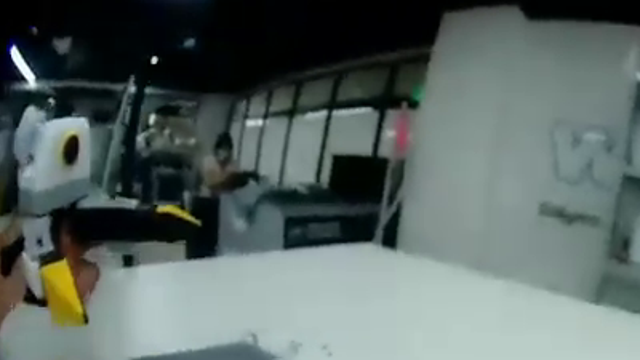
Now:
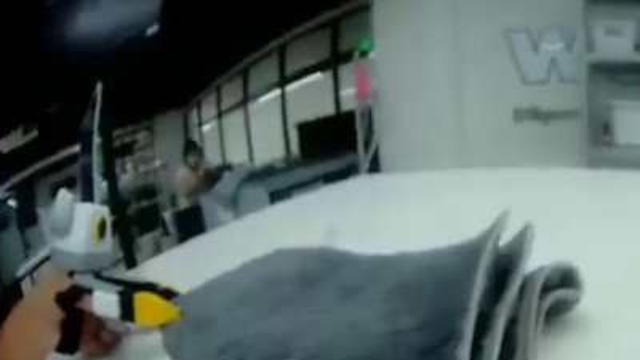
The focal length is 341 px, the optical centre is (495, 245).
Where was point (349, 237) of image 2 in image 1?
[322, 339]
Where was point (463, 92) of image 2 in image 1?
[496, 173]
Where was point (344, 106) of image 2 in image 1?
[381, 151]
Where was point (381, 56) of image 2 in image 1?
[426, 117]
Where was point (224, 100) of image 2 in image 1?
[274, 102]
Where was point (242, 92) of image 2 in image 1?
[292, 101]
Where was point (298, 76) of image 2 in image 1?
[348, 105]
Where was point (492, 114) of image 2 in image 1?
[518, 203]
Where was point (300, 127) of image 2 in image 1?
[335, 157]
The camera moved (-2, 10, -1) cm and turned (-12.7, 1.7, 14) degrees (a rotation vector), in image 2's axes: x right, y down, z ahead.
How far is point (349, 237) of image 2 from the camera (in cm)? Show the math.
Same point in image 1: (322, 339)
Lens distortion: too large to triangulate
Depth ≈ 42.7 cm
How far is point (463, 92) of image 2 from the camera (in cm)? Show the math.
Same point in image 1: (496, 173)
Lens distortion: too large to triangulate
Depth ≈ 241.6 cm
